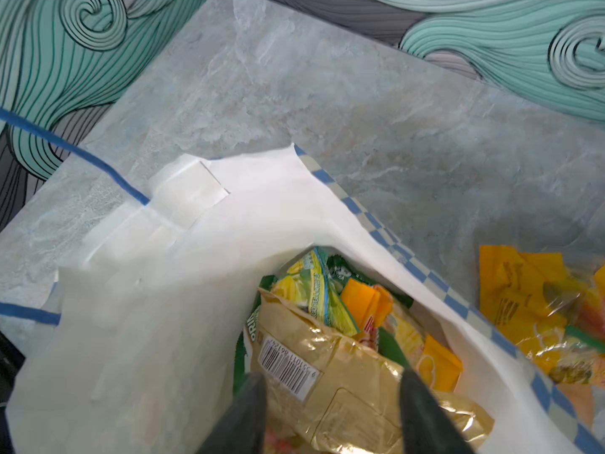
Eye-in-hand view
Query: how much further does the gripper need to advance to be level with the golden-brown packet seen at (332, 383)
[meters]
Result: 0.081m
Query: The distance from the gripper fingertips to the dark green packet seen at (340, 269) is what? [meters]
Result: 0.266m
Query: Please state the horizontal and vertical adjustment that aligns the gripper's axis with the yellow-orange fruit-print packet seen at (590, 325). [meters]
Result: right by 0.255m and down by 0.121m
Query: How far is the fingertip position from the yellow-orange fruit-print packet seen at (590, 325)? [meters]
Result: 0.316m
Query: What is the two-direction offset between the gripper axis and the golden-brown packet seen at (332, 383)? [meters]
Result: right by 0.003m and down by 0.113m
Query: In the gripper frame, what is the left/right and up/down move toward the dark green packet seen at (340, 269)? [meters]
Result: right by 0.016m and down by 0.124m
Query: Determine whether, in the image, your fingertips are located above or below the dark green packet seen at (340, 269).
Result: below
